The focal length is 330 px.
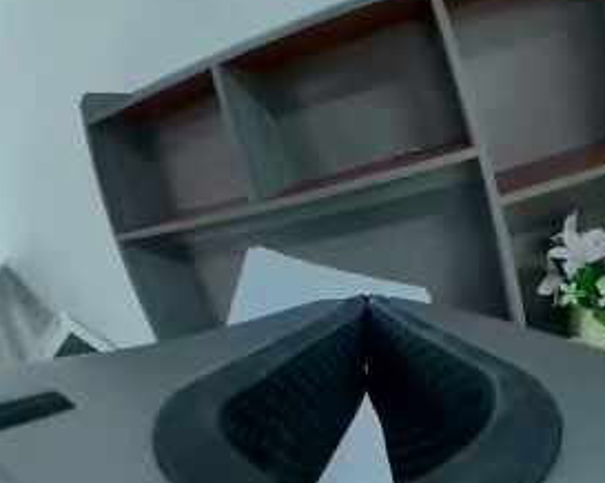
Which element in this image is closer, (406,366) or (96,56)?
(406,366)

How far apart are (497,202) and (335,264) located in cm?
31.5

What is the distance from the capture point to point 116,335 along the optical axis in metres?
0.960

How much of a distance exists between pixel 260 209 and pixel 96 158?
353 mm

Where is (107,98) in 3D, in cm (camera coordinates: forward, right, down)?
(58.7, -39.1, -24.9)

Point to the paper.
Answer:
(304,293)

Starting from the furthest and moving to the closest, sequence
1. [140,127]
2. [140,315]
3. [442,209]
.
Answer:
[140,315] → [140,127] → [442,209]

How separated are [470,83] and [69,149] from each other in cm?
94.1

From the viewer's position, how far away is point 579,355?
66 millimetres

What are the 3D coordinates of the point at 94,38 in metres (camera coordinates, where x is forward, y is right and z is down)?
(0.658, -0.519, -0.432)

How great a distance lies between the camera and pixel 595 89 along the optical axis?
34.4cm

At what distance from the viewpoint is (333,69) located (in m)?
0.488

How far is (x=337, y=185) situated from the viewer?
0.425 meters

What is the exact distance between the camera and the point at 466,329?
87mm

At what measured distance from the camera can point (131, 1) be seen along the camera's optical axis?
585mm

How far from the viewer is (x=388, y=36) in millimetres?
435

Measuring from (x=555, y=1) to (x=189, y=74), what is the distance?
1.868 feet

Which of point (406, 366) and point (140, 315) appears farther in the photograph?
point (140, 315)
